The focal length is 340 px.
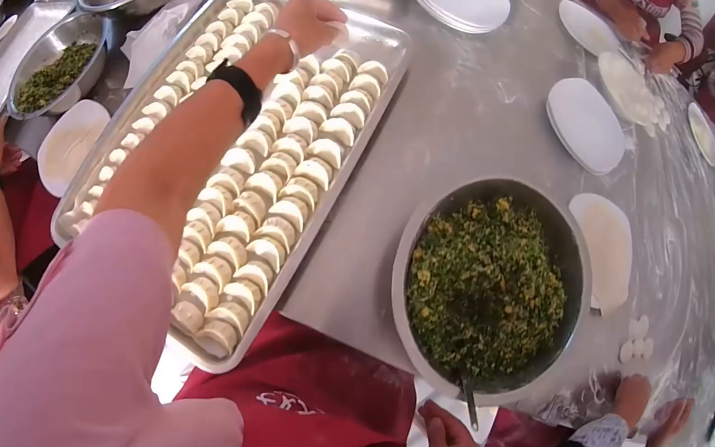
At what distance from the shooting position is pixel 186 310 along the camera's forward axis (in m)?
0.40

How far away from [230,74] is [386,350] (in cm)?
38.4

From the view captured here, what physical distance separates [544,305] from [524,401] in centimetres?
18.6

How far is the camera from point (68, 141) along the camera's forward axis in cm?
45.1

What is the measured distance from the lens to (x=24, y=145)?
0.49 metres

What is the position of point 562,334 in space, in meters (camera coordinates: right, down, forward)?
(0.293, 0.151, 0.399)

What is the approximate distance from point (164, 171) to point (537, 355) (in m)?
0.48

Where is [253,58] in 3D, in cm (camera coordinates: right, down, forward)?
(-9.5, -16.1, 29.5)

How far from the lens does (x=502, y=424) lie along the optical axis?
0.55 m

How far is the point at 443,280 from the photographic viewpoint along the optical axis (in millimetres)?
417

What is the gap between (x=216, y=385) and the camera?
0.41m

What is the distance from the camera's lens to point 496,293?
0.40 metres

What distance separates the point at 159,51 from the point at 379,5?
0.46 m

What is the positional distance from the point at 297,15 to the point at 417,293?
345 mm

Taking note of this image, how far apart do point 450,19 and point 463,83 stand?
0.14m

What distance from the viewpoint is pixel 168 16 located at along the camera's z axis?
1.668 ft

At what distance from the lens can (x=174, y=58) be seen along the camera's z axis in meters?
0.51

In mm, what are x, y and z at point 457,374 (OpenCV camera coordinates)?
(135, 189, 396)
